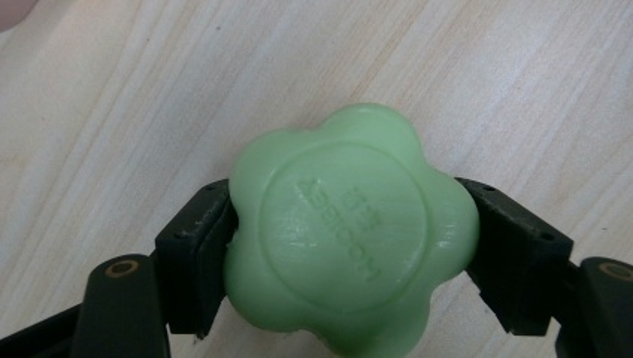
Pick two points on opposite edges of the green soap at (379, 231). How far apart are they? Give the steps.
Physical span ≈ 5.5 cm
Endpoints: (239, 222), (476, 238)
Span in pixels = sqrt((476 - 239)^2 + (238 - 222)^2) = 238 px
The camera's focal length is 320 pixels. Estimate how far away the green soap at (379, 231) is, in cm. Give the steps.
Depth = focal length * physical span / span in pixels = 320 * 5.5 / 238 = 7.4 cm
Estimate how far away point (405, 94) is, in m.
0.113
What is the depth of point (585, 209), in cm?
11.5
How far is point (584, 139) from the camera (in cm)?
11.3
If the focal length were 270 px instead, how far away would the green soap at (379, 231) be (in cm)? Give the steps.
Depth = focal length * physical span / span in pixels = 270 * 5.5 / 238 = 6.2 cm
